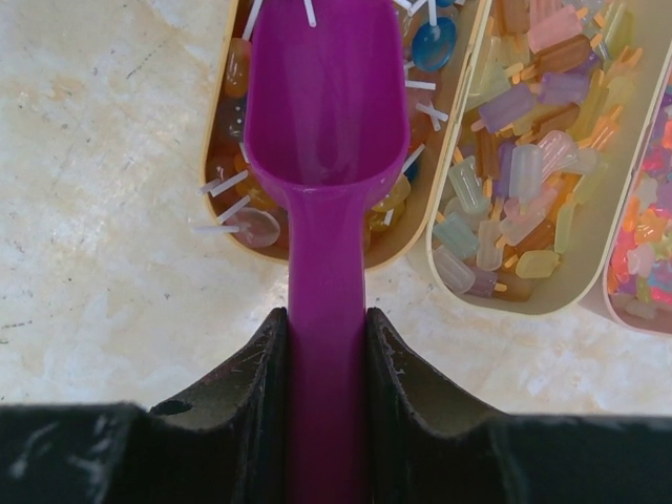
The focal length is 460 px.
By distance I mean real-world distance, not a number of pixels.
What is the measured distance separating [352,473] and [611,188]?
203mm

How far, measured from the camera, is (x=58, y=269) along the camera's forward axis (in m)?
0.219

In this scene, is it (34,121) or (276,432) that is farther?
(34,121)

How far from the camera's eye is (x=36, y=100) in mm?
203

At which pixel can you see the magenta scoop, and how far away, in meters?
(329,95), 0.191 meters

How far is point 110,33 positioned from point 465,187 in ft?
0.585

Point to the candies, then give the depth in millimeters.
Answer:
(239,200), 194 millimeters

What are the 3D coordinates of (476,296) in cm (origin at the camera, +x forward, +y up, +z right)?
(24.0, -2.4, 7.5)

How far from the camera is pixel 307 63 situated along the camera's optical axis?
193 millimetres

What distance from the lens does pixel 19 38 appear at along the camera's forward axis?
0.197 m

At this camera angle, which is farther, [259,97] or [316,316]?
[259,97]

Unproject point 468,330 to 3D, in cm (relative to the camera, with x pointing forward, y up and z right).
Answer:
(27.4, -4.8, 8.1)

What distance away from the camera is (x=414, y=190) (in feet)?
0.709

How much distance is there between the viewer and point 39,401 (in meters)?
0.229

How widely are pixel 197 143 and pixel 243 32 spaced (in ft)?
0.196

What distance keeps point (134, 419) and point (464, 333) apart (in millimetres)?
259

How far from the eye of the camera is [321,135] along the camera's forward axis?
18.3cm

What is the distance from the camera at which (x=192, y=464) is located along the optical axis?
0.047 metres

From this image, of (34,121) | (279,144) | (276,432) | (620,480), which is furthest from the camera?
(34,121)
